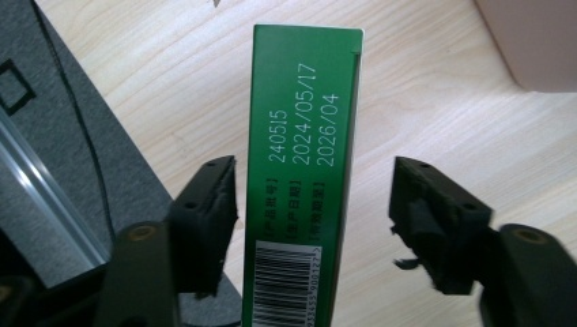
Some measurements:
Input: Does the green box @ (304, 170) or pixel (498, 38) sit farther from the camera?
Output: pixel (498, 38)
Input: Tell me the distance between the camera and pixel (479, 166). Give it in centimeters.
Output: about 22.1 centimeters
Input: am i right that pixel (75, 143) is further from camera than pixel (131, 120)
Output: yes
Input: need distance the green box @ (304, 170) to pixel (368, 233)
Give it in centimeters.
Output: about 16.2 centimeters
